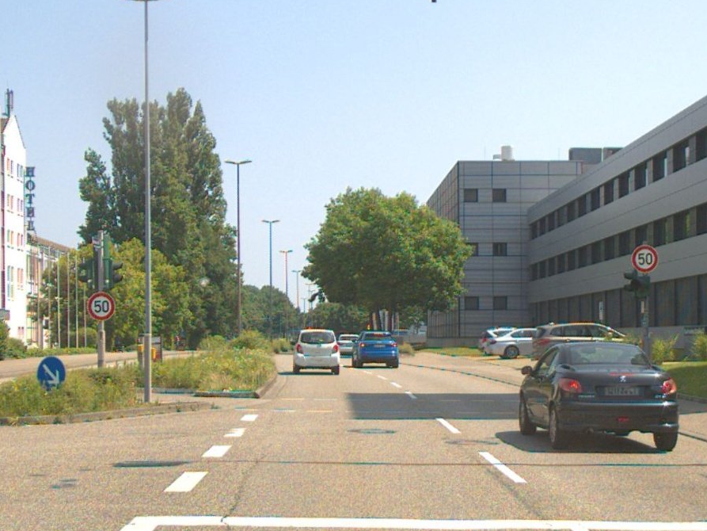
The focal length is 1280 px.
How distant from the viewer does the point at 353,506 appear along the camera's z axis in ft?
36.3

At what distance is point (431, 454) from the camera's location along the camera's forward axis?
1597 centimetres

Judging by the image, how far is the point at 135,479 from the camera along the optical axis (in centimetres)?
1308

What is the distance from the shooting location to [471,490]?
12.4 m

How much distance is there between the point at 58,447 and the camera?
16.8 meters

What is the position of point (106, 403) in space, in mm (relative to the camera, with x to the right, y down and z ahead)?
(-4393, 2347, 22667)

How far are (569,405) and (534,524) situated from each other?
5869 millimetres

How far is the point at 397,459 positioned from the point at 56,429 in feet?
22.5

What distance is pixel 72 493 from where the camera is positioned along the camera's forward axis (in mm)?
12037

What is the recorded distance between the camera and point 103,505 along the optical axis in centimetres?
1114

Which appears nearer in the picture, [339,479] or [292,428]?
[339,479]

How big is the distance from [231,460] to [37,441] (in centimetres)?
409

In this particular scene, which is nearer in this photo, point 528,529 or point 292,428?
point 528,529

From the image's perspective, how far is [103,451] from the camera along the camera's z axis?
16.2m

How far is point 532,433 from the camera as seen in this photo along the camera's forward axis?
18552 millimetres

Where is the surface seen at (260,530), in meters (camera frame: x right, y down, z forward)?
(-0.71, 1.93, 9.71)

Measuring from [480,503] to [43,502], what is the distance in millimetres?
3915

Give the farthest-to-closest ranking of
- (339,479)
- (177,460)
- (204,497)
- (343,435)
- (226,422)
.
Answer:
(226,422) > (343,435) > (177,460) > (339,479) > (204,497)

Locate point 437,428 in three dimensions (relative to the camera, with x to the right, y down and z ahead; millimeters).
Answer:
(1326, 2456, 20134)

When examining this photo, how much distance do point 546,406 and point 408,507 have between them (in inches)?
270

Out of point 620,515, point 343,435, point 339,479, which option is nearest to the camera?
point 620,515

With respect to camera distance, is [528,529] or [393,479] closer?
[528,529]

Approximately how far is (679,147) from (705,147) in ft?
14.5
